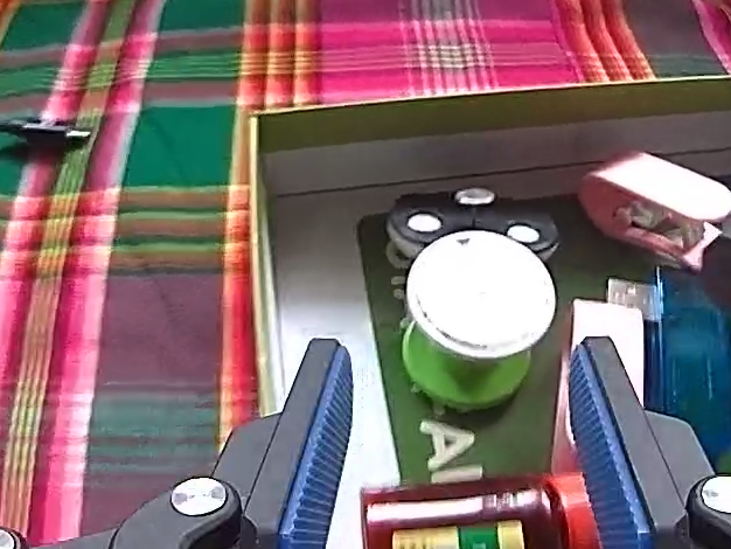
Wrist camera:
Edge to edge, the green-and-white spool at (479, 293) spans 3.2 cm.
A string stretched from the plaid cloth at (25, 346) to the green-and-white spool at (479, 293) would measure 12.9 cm.
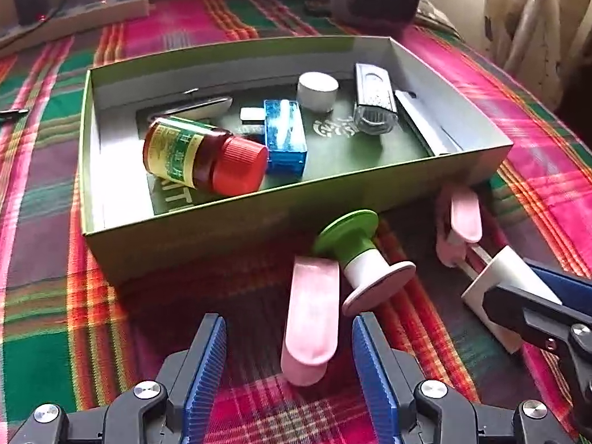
Edge to edge, the white cap at (317, 90) spans 2.6 cm.
A string stretched from the white cap at (317, 90) to the pink clip at (459, 228) would measure 12.5 cm.
